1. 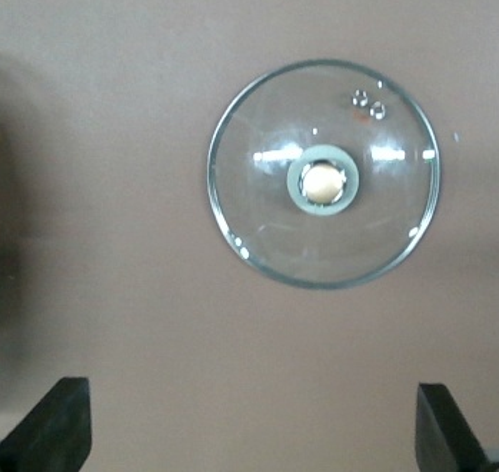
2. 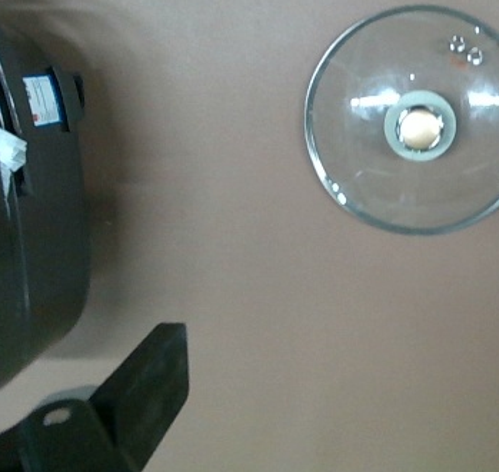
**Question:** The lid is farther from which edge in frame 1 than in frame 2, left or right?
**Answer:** right

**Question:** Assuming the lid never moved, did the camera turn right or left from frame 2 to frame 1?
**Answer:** right

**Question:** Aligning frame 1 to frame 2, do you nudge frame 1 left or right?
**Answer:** right

